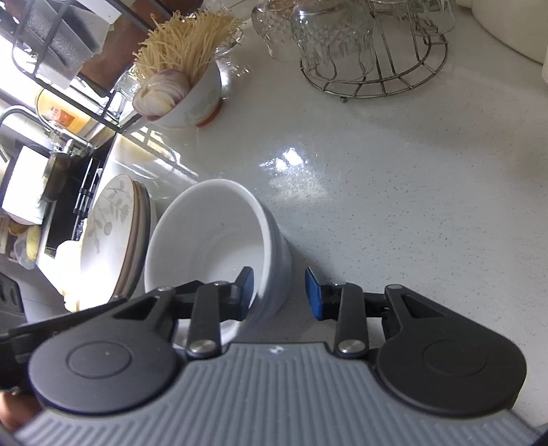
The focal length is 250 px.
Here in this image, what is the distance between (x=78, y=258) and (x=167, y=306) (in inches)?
21.26

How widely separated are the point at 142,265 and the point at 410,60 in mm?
345

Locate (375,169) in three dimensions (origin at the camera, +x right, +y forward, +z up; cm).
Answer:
(7.5, 18.4, 3.1)

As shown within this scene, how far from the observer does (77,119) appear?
26.27 inches

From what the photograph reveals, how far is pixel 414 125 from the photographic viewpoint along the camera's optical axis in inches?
7.01

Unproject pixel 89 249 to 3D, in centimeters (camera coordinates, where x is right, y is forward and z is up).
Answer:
(-29.5, 31.4, -6.0)

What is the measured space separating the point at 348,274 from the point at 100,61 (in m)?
0.595

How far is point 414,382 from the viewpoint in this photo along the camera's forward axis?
0.128 feet

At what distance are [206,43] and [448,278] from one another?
31.4 cm

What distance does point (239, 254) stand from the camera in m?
0.184

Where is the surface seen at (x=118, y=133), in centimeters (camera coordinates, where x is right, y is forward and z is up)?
(-40.0, 52.6, 19.4)

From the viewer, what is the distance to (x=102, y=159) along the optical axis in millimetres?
680

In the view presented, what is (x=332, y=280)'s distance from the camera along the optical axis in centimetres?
17.3

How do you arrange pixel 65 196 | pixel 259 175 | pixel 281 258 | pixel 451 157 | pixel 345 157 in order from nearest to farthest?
1. pixel 281 258
2. pixel 451 157
3. pixel 345 157
4. pixel 259 175
5. pixel 65 196

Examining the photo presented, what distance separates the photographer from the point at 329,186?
19.9 cm

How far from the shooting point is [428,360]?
1.75 inches

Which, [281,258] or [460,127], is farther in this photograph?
[460,127]

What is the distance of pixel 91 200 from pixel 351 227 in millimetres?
816

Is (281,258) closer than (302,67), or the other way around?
(281,258)

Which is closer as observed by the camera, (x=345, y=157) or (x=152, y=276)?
(x=152, y=276)

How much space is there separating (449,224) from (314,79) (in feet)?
0.654

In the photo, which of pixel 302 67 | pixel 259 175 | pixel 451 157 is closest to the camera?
pixel 451 157

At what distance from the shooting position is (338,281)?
0.559 ft
